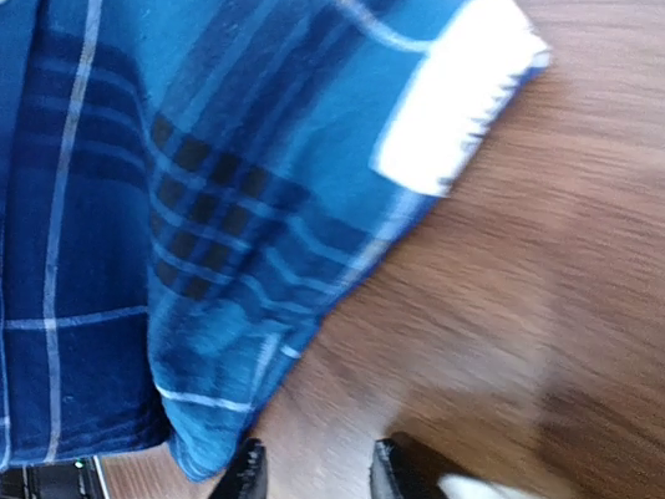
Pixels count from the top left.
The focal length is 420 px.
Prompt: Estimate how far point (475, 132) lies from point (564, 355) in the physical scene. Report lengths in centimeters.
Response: ~4.9 cm

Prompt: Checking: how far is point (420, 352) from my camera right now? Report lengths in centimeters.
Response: ~9.6 cm

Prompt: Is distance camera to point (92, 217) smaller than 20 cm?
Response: yep

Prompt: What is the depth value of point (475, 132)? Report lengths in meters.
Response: ~0.084 m

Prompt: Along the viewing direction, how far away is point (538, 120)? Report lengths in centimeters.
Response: ~7.9 cm

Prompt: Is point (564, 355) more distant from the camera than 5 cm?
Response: yep

